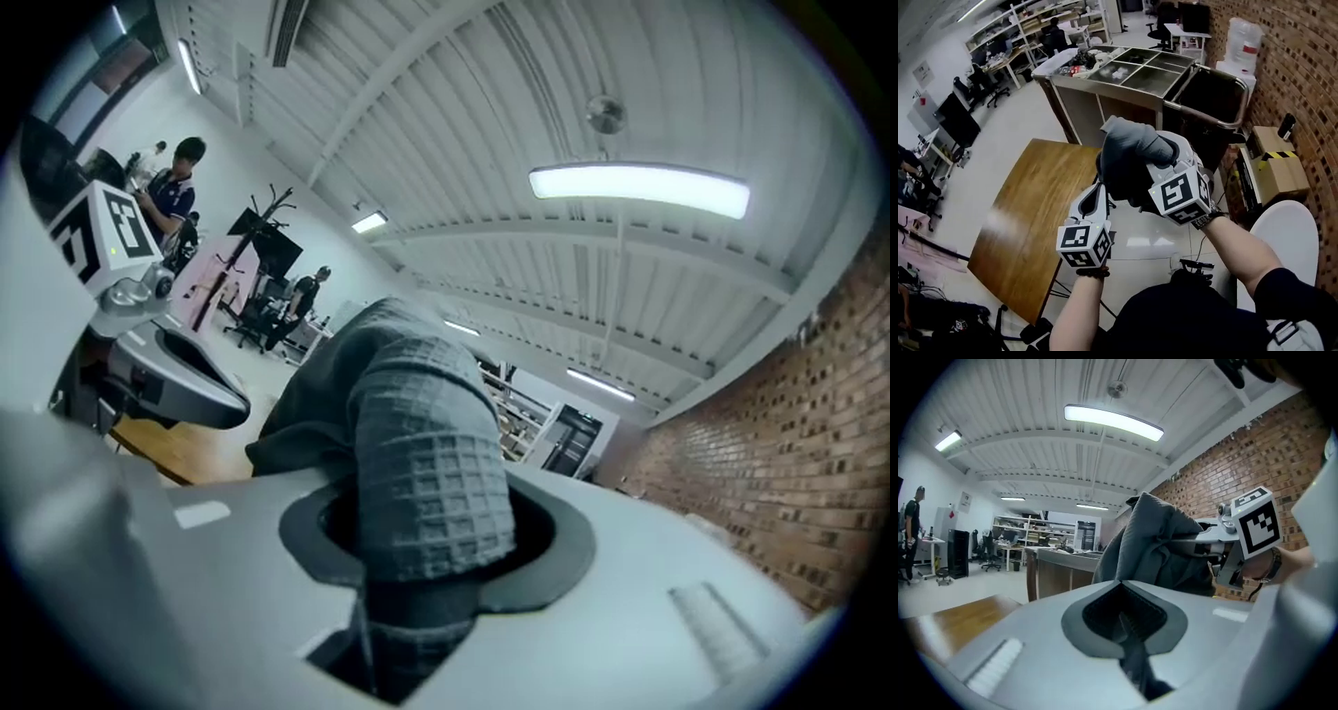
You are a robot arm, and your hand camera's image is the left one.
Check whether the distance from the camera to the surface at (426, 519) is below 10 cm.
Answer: Yes.
